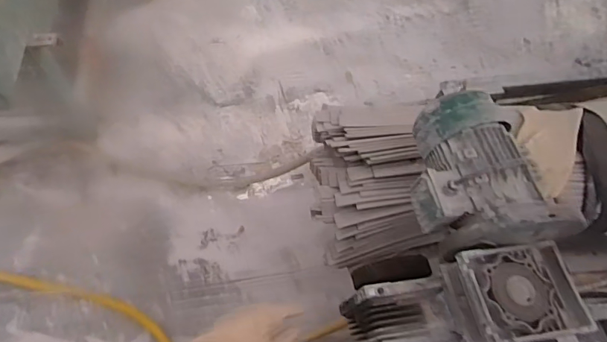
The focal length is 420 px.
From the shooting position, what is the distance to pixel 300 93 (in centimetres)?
169.9

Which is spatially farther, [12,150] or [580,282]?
[12,150]

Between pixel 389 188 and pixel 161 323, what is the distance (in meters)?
0.849

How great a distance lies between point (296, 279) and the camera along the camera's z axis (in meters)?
1.416

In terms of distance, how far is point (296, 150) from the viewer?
62.34 inches

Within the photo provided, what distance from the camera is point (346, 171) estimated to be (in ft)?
3.007

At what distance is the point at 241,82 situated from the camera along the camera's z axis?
1.698m

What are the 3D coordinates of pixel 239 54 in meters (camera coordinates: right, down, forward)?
(-0.279, -0.505, 1.767)

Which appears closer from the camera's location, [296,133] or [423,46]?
[296,133]

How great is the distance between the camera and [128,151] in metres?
1.475

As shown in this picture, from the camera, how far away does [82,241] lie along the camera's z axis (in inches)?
52.62

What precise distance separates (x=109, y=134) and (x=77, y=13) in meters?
0.452

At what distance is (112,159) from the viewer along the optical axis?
57.26 inches

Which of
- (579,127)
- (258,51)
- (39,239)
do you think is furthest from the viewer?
(258,51)

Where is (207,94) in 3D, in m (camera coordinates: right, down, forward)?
(-0.389, -0.310, 1.649)

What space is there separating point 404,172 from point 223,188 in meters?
0.784

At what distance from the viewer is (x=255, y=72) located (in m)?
1.723

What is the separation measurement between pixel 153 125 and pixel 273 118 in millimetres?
454

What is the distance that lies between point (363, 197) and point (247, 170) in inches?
28.53

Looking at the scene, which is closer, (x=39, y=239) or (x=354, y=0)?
(x=39, y=239)

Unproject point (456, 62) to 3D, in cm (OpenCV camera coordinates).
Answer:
(64.0, -46.7, 184.3)

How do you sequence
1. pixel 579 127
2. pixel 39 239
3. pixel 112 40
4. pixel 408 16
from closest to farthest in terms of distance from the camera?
pixel 579 127
pixel 39 239
pixel 112 40
pixel 408 16

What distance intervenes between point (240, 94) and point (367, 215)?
93.6 cm
